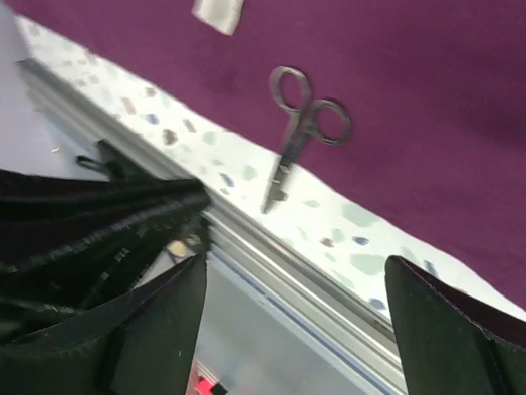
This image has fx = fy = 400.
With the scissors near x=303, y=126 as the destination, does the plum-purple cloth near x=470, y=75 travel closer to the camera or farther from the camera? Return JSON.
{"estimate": "farther"}
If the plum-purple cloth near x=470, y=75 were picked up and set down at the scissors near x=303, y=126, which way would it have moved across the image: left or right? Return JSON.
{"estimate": "left"}
